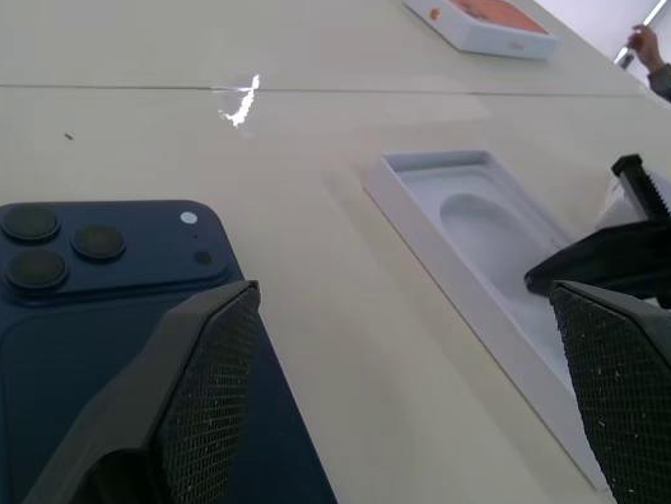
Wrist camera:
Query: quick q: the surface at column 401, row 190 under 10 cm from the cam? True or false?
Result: false
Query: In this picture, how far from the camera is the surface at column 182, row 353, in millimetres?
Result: 71 mm
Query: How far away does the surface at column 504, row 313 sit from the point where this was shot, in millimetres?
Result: 208 mm
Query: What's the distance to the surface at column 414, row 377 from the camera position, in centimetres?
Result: 18.9 cm
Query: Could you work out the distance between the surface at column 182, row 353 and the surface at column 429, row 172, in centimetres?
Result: 23.9 cm
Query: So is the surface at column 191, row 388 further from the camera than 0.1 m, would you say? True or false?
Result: false
